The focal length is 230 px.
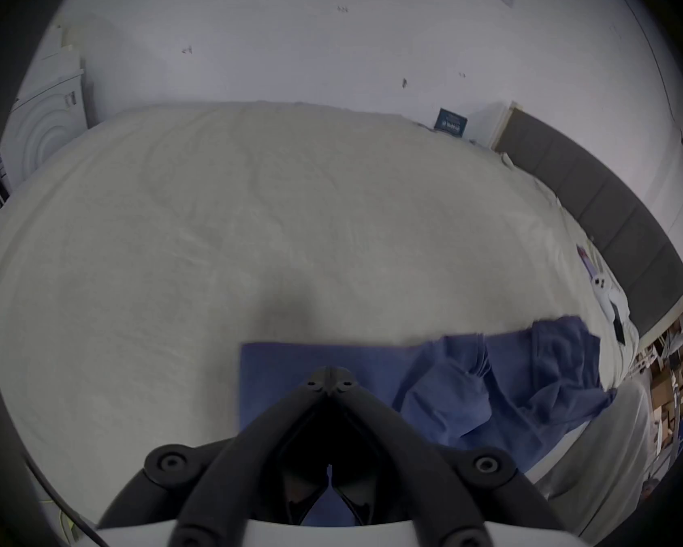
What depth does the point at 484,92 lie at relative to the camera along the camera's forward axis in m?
0.776

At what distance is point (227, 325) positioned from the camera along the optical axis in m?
0.164

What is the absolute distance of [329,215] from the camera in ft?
0.899

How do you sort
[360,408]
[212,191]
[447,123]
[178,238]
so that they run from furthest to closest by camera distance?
[447,123] → [212,191] → [178,238] → [360,408]

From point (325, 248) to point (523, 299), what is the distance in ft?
0.956

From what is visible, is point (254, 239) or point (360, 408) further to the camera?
point (254, 239)

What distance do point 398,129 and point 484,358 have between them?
758mm

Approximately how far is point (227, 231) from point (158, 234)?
0.276 feet

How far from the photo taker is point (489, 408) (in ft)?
0.500

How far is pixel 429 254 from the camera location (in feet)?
0.893

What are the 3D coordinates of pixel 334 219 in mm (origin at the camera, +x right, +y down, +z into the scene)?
(-8, -64, 270)

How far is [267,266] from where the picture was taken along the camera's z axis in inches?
8.19

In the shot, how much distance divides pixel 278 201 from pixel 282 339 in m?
0.178

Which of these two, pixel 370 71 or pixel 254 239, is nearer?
pixel 254 239

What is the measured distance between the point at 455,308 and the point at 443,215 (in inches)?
6.87

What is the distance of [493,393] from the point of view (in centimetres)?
16.6

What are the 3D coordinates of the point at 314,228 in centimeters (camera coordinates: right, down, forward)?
(-3.1, -5.1, 25.4)

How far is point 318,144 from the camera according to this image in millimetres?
415

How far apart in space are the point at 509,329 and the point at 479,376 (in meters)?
0.103

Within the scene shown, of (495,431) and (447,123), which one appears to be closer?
(495,431)

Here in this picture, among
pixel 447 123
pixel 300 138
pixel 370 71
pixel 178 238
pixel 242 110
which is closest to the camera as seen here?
pixel 178 238

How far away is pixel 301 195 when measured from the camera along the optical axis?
287 mm

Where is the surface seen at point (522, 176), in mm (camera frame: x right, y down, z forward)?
(739, -385, 689)
